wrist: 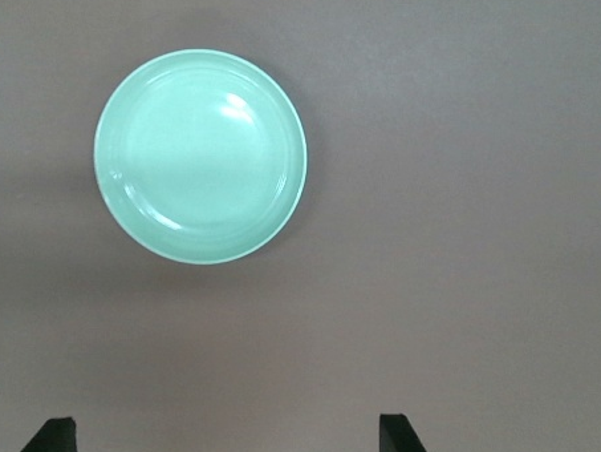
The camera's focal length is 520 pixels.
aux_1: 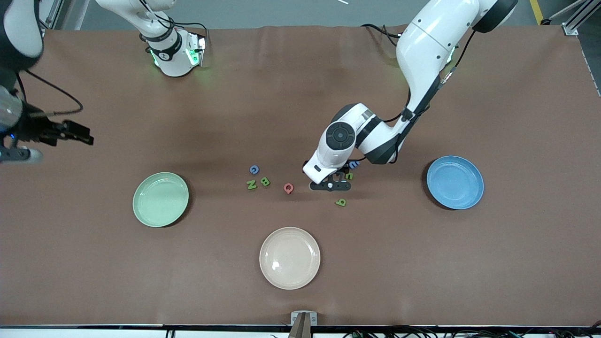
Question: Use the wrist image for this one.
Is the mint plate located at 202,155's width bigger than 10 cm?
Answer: yes

